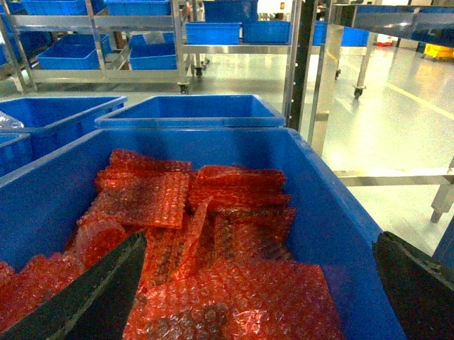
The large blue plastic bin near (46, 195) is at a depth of 33.7 cm.
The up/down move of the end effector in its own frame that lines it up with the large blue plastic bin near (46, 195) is 11.8 cm down.
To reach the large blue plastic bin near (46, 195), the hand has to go left.
